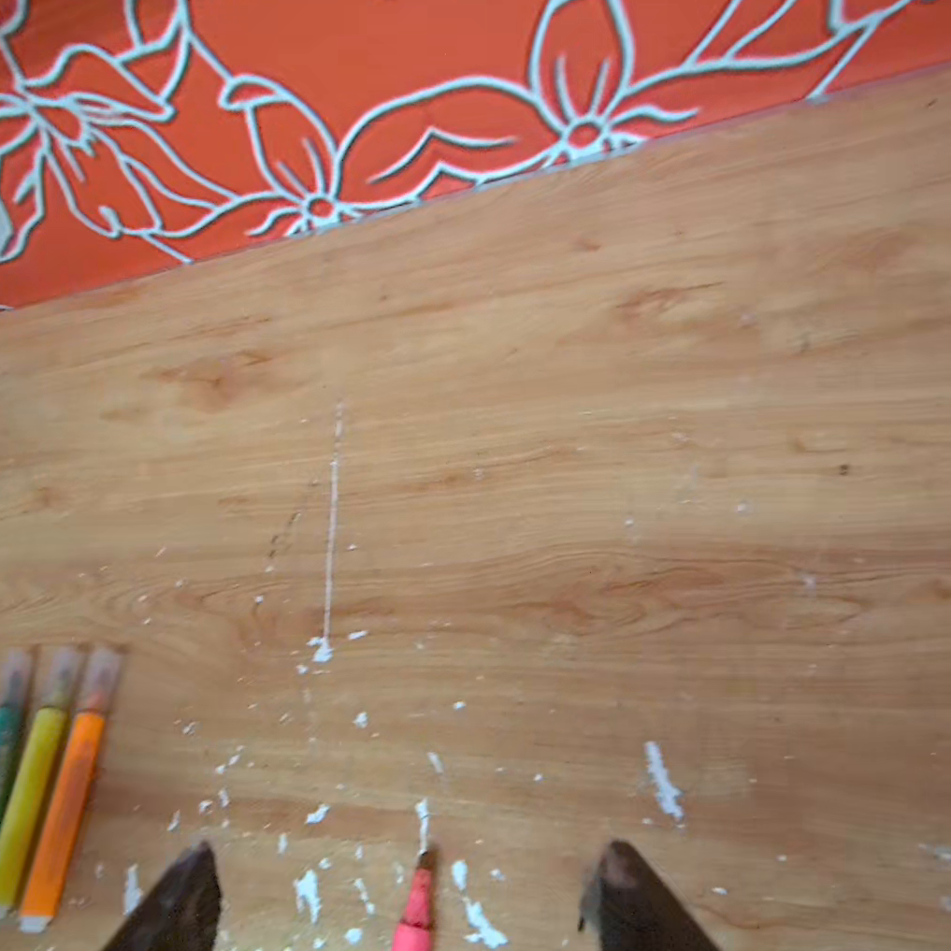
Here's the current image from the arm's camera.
Input: How far should you strafe to line up with the green pen at x=12, y=701? Use meters. Roughly is fine.
Output: Should be 0.24 m to the left.
Input: I want to know how far the green pen at x=12, y=701 is from the camera. Use meters. Roughly is fine.
Output: Maybe 0.39 m.
Input: Am I closer to the pink pen at x=411, y=950 or to the yellow pen at x=19, y=829?
Output: I'd say the pink pen.
